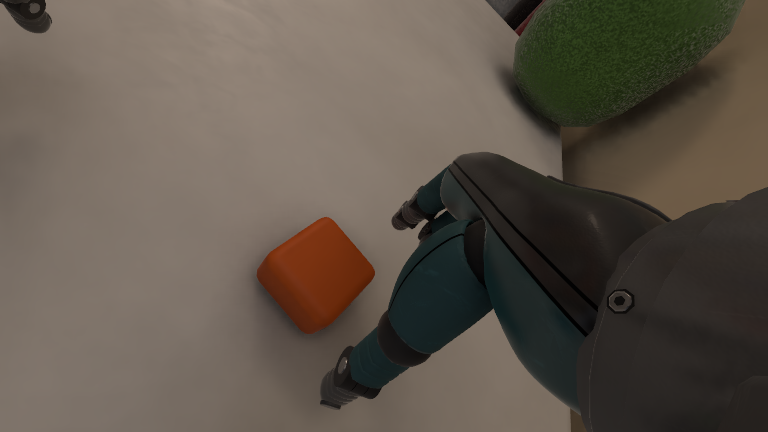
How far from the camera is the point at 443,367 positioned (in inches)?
10.19

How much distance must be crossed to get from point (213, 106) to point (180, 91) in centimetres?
2.5

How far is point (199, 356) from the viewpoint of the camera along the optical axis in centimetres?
17.3

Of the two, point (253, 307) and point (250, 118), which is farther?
point (250, 118)

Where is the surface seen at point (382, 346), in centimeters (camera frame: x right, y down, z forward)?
(-0.1, 4.7, 10.8)

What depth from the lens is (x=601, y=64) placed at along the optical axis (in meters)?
0.564

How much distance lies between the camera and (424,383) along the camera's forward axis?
9.53 inches

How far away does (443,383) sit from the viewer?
251 millimetres

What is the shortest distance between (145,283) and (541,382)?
20.5 centimetres

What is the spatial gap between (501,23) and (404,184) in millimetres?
1016

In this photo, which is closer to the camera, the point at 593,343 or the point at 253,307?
the point at 593,343

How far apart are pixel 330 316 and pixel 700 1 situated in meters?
0.733

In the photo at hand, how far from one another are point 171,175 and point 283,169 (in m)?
0.082

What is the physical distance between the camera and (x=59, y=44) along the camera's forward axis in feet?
0.694

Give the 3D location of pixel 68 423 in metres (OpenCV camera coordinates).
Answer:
(-0.143, 0.094, 0.136)

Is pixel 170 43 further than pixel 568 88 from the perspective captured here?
No

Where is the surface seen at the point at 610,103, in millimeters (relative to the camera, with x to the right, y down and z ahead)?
(458, -227, 608)

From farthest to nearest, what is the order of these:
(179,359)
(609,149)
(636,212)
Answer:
1. (609,149)
2. (179,359)
3. (636,212)

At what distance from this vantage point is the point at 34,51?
201 mm

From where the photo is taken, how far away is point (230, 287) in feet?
0.651

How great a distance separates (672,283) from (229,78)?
33.1 cm

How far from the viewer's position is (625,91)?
0.586m

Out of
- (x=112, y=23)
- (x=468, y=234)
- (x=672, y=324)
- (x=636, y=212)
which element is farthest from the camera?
(x=112, y=23)
